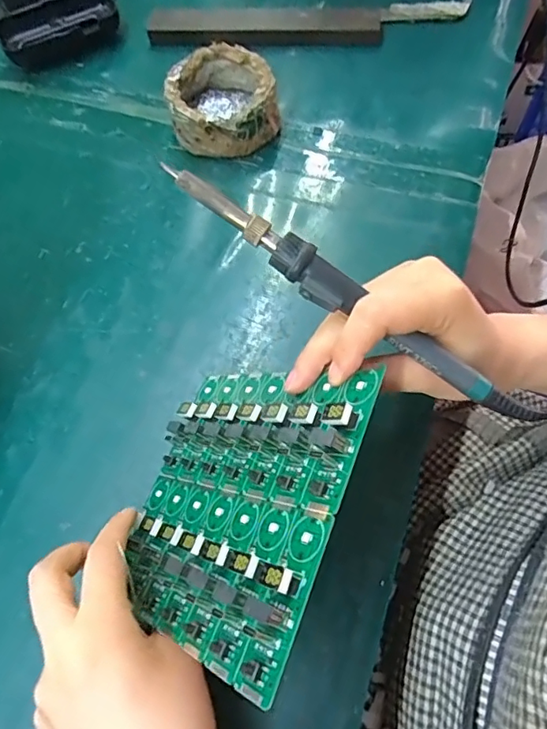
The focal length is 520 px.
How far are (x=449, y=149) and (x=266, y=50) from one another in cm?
19.0

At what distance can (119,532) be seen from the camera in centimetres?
26.6

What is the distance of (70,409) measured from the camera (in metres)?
0.34

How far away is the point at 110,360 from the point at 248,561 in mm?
192

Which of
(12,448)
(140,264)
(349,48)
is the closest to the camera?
(12,448)

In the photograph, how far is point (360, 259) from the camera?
373 millimetres

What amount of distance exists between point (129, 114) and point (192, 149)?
0.266 feet

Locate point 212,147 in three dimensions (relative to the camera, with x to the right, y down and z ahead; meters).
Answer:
(-0.047, -0.170, 0.404)

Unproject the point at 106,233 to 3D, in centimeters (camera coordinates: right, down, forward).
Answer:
(-12.7, -10.0, 39.8)

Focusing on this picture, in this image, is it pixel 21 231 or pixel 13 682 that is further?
pixel 21 231

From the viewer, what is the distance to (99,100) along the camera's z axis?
1.489ft

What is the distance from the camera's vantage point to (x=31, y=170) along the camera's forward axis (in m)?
0.43

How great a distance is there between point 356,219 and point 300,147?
87 mm

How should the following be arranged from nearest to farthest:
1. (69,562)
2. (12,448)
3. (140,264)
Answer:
(69,562)
(12,448)
(140,264)

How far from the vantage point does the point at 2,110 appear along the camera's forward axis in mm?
456

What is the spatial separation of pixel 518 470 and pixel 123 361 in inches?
11.39

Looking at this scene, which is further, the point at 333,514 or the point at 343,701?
the point at 343,701

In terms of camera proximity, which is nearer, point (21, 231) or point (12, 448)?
point (12, 448)

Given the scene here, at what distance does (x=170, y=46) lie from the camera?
1.538 feet

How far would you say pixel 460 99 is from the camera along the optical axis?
432 mm

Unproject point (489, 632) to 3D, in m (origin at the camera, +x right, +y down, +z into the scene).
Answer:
(0.120, 0.149, 0.287)

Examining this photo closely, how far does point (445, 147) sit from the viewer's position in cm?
40.0

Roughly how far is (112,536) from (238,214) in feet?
0.55
